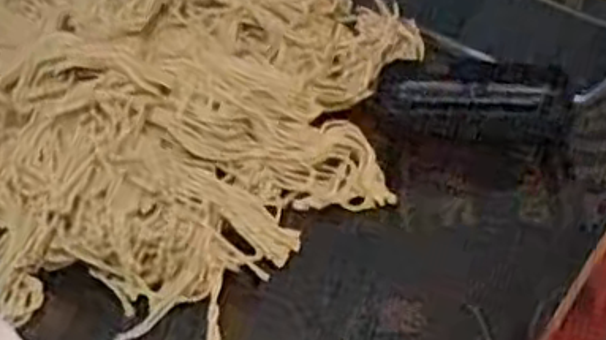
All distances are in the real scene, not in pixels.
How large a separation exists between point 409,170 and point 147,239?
0.144m

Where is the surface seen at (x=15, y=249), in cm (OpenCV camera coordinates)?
(-14.4, 4.0, 46.5)

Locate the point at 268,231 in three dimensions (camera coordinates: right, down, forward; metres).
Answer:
(-0.017, 0.031, 0.456)

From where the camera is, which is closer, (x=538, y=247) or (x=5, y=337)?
(x=5, y=337)

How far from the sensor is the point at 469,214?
46.8cm

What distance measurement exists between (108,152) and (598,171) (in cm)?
25.7

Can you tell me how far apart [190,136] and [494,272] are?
170 mm

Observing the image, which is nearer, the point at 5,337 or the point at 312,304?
the point at 5,337

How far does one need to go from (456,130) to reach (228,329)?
0.574 feet

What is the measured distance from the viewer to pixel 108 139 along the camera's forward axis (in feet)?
1.514

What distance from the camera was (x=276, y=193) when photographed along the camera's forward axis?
0.473m

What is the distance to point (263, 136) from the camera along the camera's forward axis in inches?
19.13

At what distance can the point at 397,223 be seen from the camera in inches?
18.35

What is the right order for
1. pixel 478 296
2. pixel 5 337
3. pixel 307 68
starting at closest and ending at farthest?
pixel 5 337 → pixel 478 296 → pixel 307 68

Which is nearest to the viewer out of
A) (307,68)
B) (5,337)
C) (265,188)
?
(5,337)

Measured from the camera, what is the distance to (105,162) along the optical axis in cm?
44.6

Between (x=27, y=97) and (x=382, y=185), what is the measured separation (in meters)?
0.200

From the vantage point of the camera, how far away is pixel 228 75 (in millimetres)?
503

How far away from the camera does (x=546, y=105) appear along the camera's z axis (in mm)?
510

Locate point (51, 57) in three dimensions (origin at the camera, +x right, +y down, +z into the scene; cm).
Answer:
(-13.8, -6.2, 50.4)

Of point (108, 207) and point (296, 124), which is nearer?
point (108, 207)

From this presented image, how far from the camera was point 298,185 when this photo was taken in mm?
476

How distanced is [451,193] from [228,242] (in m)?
0.122
